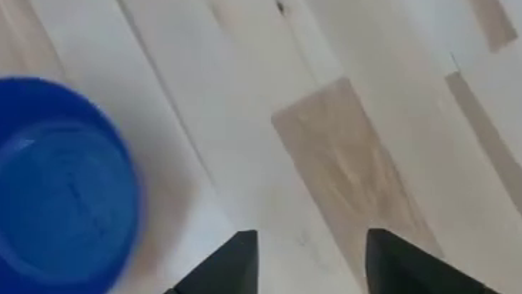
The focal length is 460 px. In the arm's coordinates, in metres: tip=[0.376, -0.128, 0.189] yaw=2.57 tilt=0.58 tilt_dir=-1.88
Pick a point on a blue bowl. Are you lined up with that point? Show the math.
Blue bowl: pixel (22, 196)
Going straight down, the gripper lands at: (340, 264)
Error right in the picture ~ -0.178 m
Error up in the picture ~ 0.039 m
Picture right, in the arm's axes = (cos(yaw), sin(yaw)) = (cos(2.57), sin(2.57)) = (-0.841, 0.541)
Picture up, in the arm's axes = (-sin(yaw), cos(yaw)) = (-0.541, -0.841)
Move = error right * picture right + error up * picture up = -0.178 * (-0.841, 0.541) + 0.039 * (-0.541, -0.841) = (0.129, -0.129) m
Target = tip + move = (0.376, -0.128) + (0.129, -0.129) = (0.505, -0.257) m
Length of the move = sqrt(0.129**2 + (-0.129)**2) = 0.182 m
Lined up (within 0.02 m)? 0.182 >= 0.02, so no
